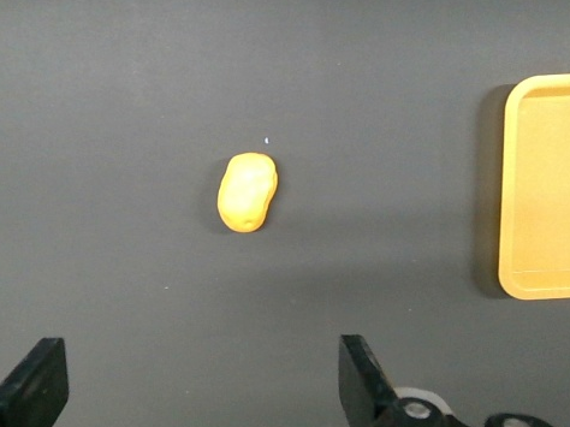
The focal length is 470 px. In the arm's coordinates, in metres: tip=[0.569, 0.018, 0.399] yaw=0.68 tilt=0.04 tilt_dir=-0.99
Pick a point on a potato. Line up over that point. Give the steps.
Potato: pixel (249, 182)
Going straight down, the gripper lands at: (225, 205)
Gap right in the image ≈ 0.027 m
Gap up in the image ≈ 0.026 m
Image right, in the arm's axes = (cos(yaw), sin(yaw)) = (cos(0.68), sin(0.68)) = (0.778, 0.629)
Image up, in the arm's axes = (-sin(yaw), cos(yaw)) = (-0.629, 0.778)
Move = gap right × image right + gap up × image up = 0.027 × (0.778, 0.629) + 0.026 × (-0.629, 0.778) = (0.005, 0.037) m
Goal = tip + move = (0.569, 0.018) + (0.005, 0.037) = (0.574, 0.055) m
Distance to move = √(0.005² + 0.037²) = 0.037 m
Lined up to begin with (within 0.02 m)? 0.037 ≥ 0.02, so no
